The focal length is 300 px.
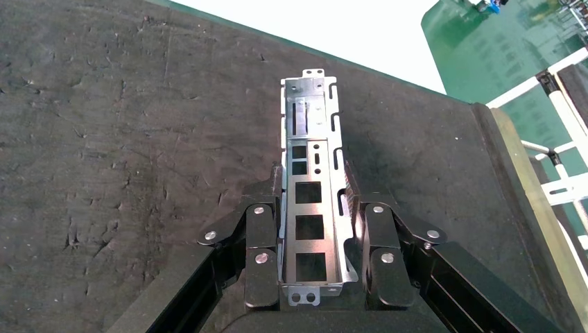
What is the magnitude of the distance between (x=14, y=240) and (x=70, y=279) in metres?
0.03

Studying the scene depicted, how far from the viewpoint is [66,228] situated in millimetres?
139

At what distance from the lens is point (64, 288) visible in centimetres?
13.1

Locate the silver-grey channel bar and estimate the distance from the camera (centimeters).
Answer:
(313, 148), 17.9 centimeters

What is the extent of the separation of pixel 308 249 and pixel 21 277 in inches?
4.91

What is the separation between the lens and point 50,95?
15.1cm

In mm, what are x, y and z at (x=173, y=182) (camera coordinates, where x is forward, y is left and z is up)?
(166, 67, -7)

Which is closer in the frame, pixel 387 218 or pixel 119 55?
pixel 387 218

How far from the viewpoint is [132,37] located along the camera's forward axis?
0.18m

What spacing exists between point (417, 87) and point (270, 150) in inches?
7.10

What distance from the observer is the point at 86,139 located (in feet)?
0.50

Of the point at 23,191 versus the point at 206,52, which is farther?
the point at 206,52

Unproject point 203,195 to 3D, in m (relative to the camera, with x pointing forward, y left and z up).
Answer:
(0.171, 0.052, -0.015)

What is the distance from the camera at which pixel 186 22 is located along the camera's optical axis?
19.8cm

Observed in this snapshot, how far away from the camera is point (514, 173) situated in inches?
12.48

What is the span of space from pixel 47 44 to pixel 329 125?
157 millimetres

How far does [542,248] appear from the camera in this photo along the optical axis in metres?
0.28

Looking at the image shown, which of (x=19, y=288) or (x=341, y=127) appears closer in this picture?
(x=19, y=288)
